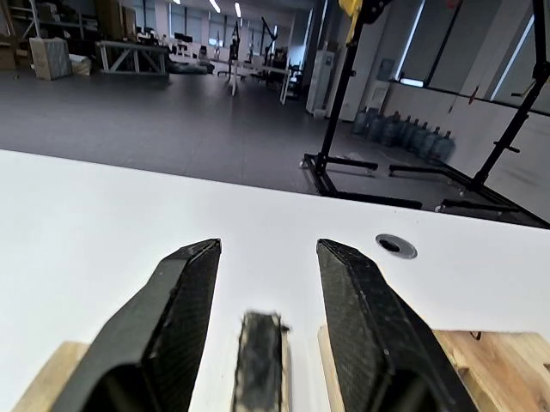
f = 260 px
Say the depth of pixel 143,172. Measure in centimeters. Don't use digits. forty-four centimetres
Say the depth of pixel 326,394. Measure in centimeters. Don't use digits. twenty centimetres
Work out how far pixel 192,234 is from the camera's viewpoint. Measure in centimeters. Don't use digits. thirty-three centimetres
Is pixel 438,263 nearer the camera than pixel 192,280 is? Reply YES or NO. NO
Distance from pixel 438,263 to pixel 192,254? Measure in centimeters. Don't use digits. thirty-nine centimetres
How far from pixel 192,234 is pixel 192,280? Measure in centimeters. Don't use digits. twenty-seven centimetres
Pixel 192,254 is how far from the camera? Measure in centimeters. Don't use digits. eight centimetres
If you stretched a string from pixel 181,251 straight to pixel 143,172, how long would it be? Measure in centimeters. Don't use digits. forty-two centimetres
